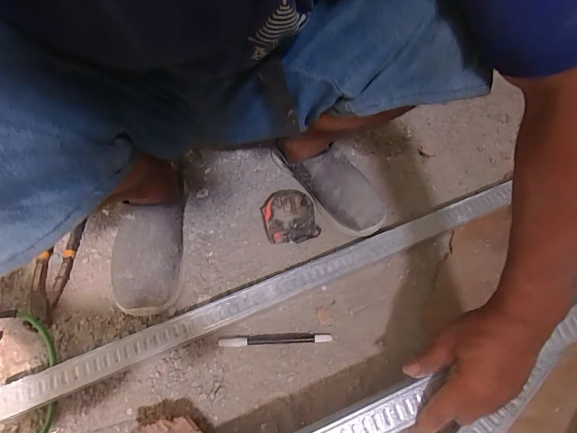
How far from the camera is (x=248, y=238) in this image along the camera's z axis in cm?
54.9

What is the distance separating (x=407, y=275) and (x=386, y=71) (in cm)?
32.5

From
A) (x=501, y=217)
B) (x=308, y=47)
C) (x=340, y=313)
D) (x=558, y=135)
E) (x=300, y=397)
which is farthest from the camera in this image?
(x=501, y=217)

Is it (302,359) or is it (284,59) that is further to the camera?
(302,359)

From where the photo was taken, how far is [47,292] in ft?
1.59

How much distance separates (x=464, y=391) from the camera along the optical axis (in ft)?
1.06

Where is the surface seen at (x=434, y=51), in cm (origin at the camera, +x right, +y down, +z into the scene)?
(11.0, -12.4, 26.1)

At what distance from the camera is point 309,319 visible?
18.55 inches

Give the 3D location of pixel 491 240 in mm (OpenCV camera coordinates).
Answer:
(320, 38, 542)

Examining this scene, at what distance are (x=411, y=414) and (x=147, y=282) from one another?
347mm

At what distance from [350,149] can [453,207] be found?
0.22 meters

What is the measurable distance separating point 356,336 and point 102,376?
0.32 meters

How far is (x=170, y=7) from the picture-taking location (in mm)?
231

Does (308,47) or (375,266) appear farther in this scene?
(375,266)

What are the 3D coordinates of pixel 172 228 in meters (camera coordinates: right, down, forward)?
(-0.163, 0.016, 0.489)

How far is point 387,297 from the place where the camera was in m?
0.49

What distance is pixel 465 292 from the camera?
49.5cm

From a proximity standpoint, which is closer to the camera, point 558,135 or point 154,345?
point 558,135

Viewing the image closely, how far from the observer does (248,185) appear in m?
0.62

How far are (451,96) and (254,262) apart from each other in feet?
1.12

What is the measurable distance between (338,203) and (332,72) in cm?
25.5

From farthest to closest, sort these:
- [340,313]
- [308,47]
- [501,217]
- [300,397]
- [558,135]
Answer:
[501,217], [340,313], [300,397], [308,47], [558,135]

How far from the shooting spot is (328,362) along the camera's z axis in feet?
1.43
